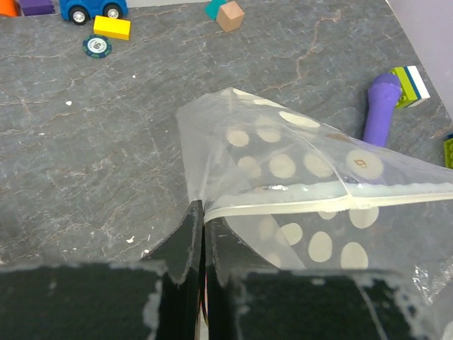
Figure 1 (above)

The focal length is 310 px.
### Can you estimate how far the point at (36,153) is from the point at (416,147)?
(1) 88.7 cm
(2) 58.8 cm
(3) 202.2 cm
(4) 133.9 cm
2

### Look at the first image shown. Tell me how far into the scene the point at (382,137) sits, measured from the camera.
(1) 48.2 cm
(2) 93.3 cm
1

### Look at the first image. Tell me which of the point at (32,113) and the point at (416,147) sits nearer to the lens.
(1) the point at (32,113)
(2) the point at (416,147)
1

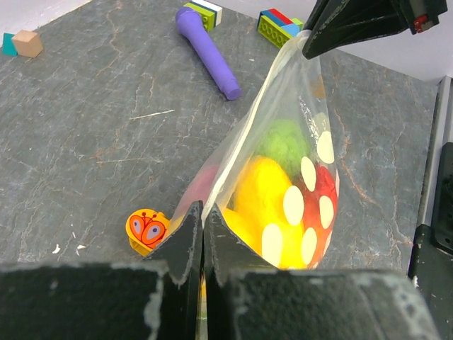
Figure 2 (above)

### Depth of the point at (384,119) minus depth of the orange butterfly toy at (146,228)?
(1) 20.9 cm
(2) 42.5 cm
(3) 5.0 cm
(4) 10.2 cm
1

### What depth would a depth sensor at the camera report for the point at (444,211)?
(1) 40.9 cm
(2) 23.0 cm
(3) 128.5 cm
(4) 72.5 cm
1

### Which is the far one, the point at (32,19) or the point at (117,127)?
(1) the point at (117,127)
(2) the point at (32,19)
2

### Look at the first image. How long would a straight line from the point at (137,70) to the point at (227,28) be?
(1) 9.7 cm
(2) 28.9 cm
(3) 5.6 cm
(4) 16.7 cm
4

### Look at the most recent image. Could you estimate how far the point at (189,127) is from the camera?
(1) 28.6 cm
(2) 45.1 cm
2

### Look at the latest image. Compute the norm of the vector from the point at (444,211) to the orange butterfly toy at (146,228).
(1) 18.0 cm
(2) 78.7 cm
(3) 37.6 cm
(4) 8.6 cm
3

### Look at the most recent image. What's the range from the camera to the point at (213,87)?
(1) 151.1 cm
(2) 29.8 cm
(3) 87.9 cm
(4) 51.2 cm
4

